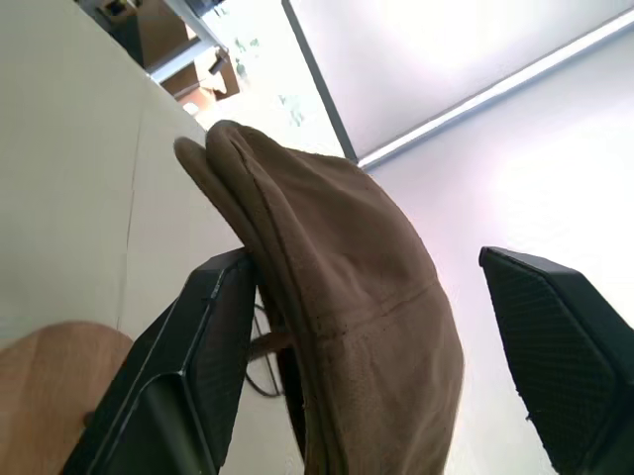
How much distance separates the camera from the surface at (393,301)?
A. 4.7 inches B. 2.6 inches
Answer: A
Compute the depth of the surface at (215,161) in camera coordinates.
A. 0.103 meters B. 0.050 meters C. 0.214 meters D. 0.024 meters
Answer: A
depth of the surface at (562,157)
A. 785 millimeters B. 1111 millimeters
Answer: A
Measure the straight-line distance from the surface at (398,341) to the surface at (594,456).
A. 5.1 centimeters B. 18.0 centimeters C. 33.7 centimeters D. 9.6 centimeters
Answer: A
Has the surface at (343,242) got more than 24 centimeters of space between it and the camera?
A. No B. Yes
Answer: A
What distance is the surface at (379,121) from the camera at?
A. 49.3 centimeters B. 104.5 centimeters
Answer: B
